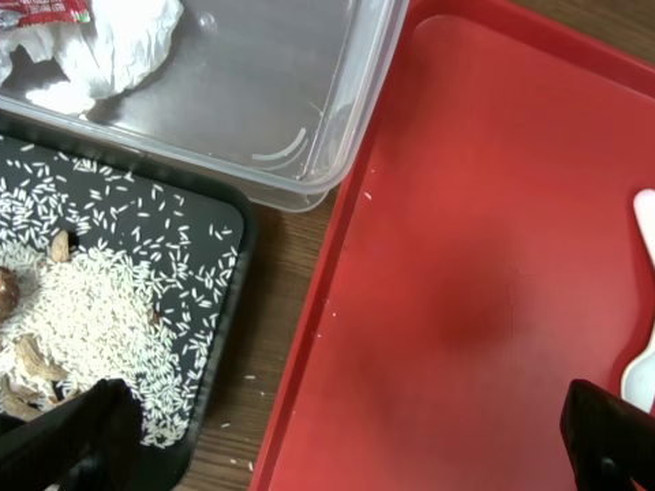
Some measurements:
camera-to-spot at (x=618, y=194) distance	0.320 meters.
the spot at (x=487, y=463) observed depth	0.321 meters.
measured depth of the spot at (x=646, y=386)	0.323 meters.
